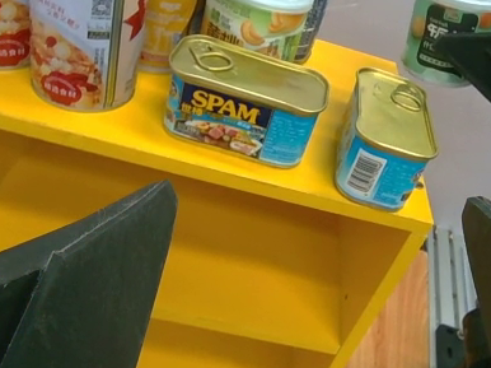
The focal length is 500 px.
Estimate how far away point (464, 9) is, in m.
0.346
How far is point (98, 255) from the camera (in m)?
0.099
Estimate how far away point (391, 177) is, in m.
0.309
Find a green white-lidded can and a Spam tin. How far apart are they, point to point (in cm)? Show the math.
Green white-lidded can: at (457, 1), depth ≈ 34.5 cm
Spam tin: at (248, 103), depth ≈ 30.0 cm
Difference across the image ≈ 15.7 cm
Depth difference = 34.5 - 30.0 = 4.5 cm
Total distance = √(difference across the image² + depth difference²) = √(15.7² + 4.5²) = 16.3 cm
